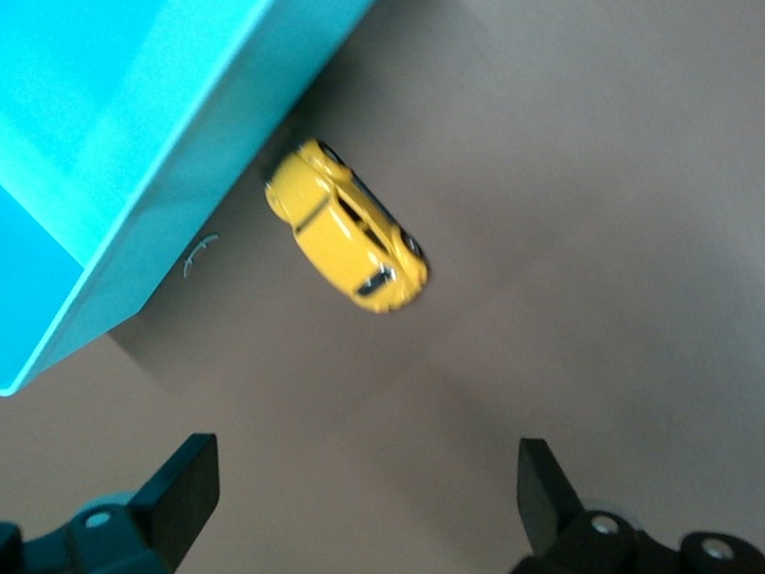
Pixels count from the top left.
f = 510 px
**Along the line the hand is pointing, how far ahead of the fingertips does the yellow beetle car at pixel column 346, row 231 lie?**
11.8 centimeters in the pointing direction.

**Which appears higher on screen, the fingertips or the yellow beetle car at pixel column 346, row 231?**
The yellow beetle car at pixel column 346, row 231 is higher in the picture.

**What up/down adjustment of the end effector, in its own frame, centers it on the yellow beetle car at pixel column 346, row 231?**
The up/down move of the end effector in its own frame that lines it up with the yellow beetle car at pixel column 346, row 231 is 7.5 centimeters up.

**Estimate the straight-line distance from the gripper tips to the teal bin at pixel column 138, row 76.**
About 28.6 centimeters from the teal bin at pixel column 138, row 76.

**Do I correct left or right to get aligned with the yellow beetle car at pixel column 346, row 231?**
Left.

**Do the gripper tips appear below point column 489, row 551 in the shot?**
No.

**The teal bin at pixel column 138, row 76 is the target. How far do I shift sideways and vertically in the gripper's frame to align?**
In the gripper's frame, pointing the fingers straight at the teal bin at pixel column 138, row 76 calls for a shift of 15.5 centimeters left and 17.2 centimeters up.

